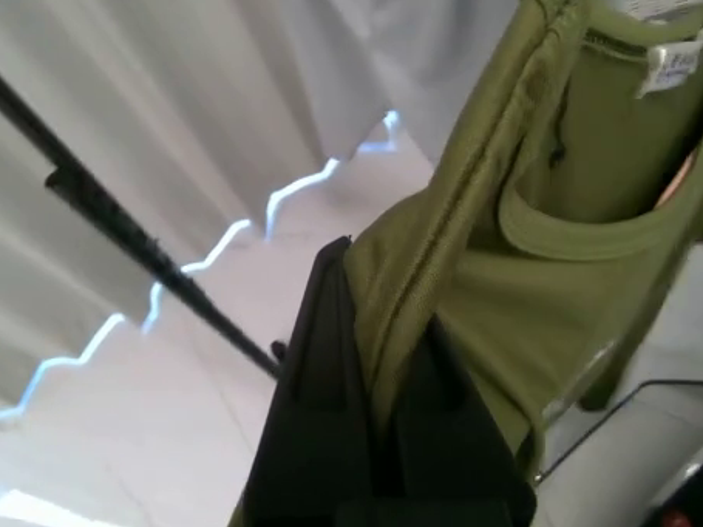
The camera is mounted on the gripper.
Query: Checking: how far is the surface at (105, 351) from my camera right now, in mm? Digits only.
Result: 1302
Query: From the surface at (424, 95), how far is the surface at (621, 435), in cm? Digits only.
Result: 49.7
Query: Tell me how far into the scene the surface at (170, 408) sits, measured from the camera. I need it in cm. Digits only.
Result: 115.6
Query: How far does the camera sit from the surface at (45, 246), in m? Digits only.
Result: 1.093
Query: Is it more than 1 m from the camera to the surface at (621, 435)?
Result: nope
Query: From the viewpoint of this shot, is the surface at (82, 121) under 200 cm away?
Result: yep
